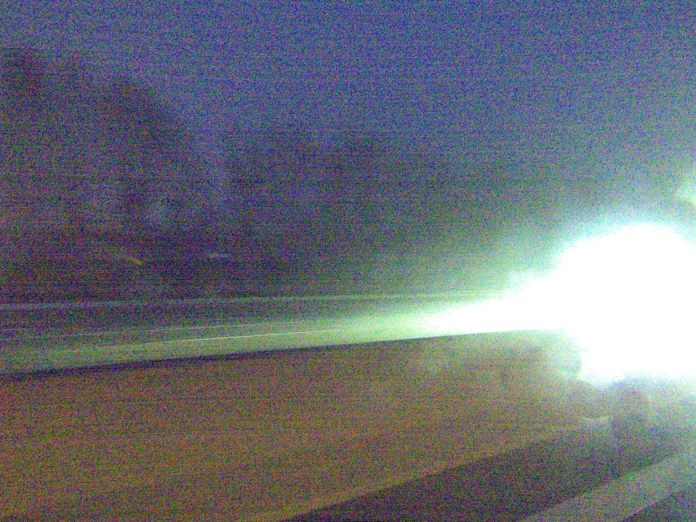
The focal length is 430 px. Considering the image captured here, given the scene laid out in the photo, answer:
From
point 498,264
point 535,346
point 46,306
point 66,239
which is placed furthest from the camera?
point 498,264

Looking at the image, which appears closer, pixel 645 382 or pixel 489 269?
pixel 645 382

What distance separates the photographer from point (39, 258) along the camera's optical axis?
2871 centimetres

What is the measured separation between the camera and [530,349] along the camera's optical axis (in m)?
4.01

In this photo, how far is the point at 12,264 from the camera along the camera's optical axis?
27268 millimetres

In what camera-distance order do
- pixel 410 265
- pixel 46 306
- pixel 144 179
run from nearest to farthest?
pixel 46 306 → pixel 144 179 → pixel 410 265

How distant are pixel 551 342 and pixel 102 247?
3378 cm

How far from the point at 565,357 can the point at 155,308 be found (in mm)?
26607

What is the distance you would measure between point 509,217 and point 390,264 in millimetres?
19131

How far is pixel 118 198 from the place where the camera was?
35.8m

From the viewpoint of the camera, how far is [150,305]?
26.9 metres

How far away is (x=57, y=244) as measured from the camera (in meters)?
30.8

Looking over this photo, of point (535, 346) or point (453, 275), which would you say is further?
point (453, 275)

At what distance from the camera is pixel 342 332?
13.4 m

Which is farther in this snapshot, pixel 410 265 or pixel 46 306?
pixel 410 265

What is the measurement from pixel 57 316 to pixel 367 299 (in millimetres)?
20442

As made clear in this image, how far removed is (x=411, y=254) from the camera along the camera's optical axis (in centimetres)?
4654

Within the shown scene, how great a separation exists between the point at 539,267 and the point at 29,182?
5473cm

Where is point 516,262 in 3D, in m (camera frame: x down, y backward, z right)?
(0.15, -53.58, 21.35)

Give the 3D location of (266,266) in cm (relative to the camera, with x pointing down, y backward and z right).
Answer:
(49, -3627, -680)

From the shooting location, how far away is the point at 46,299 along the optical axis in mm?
23915

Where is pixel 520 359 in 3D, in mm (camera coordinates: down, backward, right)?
(888, -3954, 1605)

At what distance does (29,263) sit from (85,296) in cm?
631
